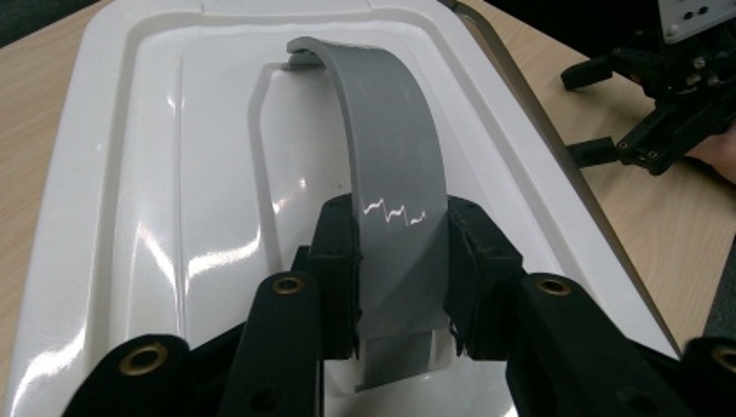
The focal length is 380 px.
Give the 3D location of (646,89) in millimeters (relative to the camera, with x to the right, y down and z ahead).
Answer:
(236, -101, 317)

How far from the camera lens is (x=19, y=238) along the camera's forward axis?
0.261 m

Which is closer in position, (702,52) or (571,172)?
(702,52)

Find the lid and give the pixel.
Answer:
[148, 193]

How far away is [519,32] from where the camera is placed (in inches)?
16.24

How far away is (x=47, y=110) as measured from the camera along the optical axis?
31.4 centimetres

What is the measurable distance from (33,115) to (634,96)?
55.5 cm

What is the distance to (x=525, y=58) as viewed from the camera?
39.3 centimetres

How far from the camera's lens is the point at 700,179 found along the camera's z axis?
33.9 cm

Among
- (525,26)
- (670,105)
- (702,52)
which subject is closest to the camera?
(702,52)

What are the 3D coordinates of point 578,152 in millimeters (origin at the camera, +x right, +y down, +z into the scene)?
(172, -46, 306)

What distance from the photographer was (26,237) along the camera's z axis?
0.857ft

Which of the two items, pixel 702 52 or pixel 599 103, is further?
pixel 599 103

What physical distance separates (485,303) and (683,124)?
28.2cm

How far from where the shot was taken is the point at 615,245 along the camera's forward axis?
30.0cm

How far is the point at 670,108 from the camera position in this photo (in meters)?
0.277

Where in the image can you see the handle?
(391, 165)

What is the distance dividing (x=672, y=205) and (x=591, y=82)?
0.132 metres

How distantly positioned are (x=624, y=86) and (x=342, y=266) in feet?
1.423
